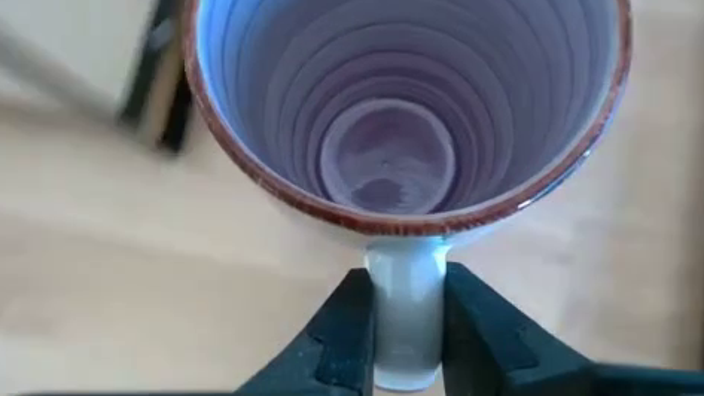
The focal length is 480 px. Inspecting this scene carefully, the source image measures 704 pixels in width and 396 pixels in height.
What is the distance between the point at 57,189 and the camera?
21.0 centimetres

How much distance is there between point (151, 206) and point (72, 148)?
47 mm

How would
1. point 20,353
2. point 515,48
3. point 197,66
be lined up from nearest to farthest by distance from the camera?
point 197,66, point 515,48, point 20,353

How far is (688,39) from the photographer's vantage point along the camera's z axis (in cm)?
20.1

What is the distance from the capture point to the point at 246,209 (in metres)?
0.201

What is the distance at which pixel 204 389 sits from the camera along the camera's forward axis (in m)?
0.187

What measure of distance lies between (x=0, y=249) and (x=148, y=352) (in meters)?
0.081

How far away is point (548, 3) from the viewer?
0.103 meters

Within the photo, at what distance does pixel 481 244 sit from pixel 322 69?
9.9 centimetres

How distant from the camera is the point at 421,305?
0.296 ft

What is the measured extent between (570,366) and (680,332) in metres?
0.154

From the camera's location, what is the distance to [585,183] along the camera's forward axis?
0.632ft

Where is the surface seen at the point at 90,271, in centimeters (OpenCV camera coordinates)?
(-10.9, 3.1, 20.1)

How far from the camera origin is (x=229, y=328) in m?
0.191

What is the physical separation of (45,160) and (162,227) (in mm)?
64

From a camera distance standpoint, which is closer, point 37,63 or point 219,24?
point 219,24

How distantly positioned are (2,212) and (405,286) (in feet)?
0.662

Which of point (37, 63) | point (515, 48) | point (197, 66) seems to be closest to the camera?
point (197, 66)

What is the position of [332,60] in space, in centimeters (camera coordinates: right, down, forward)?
(-0.5, -3.7, 13.1)

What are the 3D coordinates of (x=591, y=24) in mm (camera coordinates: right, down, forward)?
(45, -33, 92)

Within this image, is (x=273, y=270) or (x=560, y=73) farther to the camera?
(x=273, y=270)

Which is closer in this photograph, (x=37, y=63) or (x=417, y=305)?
(x=417, y=305)

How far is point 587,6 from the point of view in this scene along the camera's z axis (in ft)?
0.304
